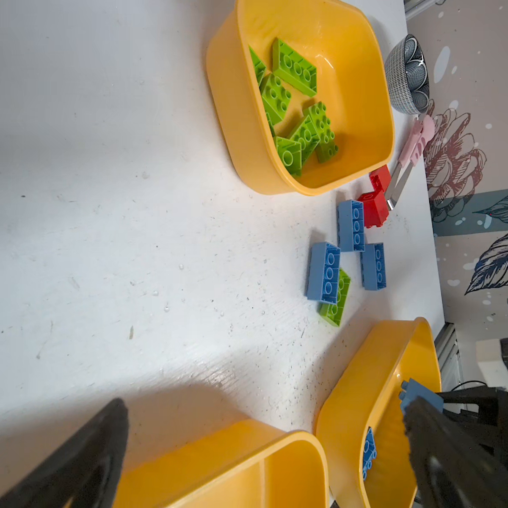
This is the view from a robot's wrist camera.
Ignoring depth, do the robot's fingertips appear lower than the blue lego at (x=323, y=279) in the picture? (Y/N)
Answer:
Y.
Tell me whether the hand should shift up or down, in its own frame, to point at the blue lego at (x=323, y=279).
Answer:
Down.
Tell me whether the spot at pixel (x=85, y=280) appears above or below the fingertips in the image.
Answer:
Above.
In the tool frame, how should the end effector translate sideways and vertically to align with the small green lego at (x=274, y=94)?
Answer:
1.2 cm to the right, then 8.8 cm up.
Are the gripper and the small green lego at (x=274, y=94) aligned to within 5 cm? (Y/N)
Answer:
N.
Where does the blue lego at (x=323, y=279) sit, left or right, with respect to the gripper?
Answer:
Right.
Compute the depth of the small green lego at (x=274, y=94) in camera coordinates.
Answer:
27.7 cm.
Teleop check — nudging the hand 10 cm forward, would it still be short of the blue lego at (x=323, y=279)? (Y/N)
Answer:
Y.
